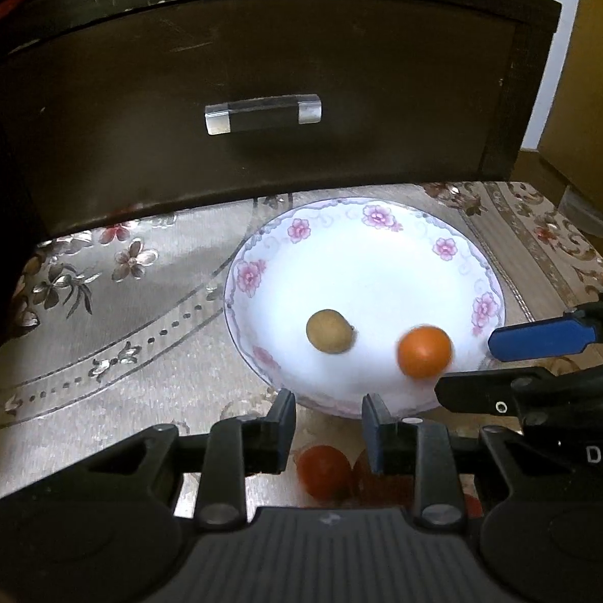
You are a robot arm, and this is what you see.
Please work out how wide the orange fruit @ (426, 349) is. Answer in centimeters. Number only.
3.2
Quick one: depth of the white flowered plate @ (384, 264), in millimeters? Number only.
282
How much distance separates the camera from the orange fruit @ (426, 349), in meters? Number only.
0.208
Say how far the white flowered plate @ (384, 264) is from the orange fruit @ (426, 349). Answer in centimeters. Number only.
9.4
